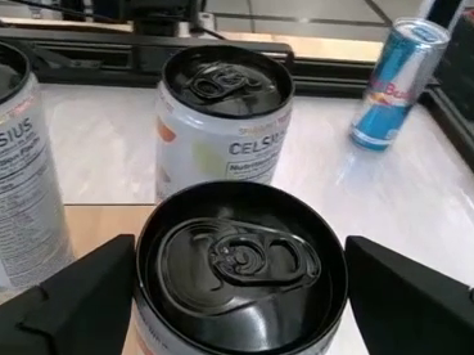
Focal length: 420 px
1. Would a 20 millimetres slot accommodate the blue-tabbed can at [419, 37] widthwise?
No
